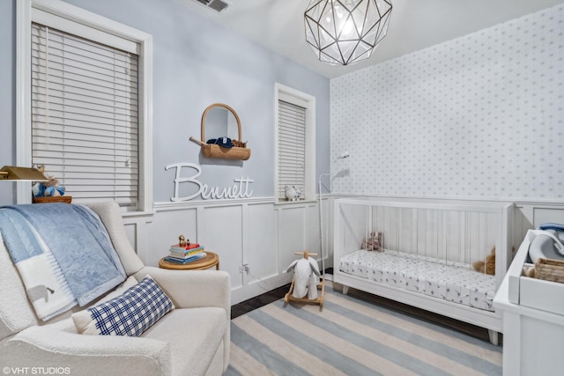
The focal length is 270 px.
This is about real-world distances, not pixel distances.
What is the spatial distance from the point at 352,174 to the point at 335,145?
0.47 meters

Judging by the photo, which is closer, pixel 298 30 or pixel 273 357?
pixel 273 357

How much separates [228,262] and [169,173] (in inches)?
37.8

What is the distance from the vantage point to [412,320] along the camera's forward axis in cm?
220

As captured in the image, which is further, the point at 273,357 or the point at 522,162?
the point at 522,162

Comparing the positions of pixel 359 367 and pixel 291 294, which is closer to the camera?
pixel 359 367

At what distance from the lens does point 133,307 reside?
1180 millimetres

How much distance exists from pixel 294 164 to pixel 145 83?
6.11 ft

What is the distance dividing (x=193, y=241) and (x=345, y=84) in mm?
2668

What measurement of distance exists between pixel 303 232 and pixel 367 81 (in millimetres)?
1980

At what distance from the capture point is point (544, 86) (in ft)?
7.23

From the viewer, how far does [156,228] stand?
79.0 inches

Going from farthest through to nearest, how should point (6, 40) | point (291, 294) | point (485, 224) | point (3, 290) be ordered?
point (291, 294), point (485, 224), point (6, 40), point (3, 290)

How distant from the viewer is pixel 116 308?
111 centimetres

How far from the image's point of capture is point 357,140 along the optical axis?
11.0ft

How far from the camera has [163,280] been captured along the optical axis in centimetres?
149

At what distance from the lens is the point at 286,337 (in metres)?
1.95

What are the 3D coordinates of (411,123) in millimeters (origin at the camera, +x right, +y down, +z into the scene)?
(1408, -702, 2916)

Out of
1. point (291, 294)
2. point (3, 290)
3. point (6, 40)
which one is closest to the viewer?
point (3, 290)

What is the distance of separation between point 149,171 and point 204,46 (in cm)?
117

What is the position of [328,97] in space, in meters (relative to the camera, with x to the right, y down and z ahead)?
(0.62, -1.22, 3.59)

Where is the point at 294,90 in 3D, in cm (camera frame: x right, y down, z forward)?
(15, -113, 308)

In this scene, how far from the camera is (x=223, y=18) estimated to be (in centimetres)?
227
